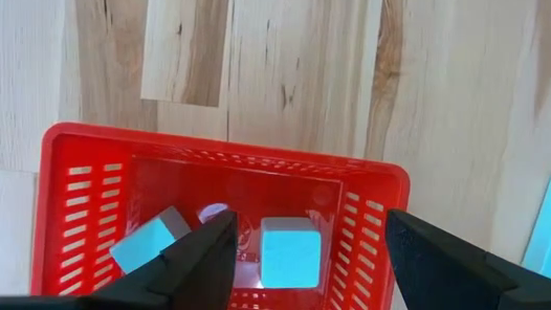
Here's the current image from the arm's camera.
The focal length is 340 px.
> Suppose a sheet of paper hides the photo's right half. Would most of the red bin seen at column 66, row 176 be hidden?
no
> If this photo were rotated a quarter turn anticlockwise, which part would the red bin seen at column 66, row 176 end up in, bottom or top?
bottom
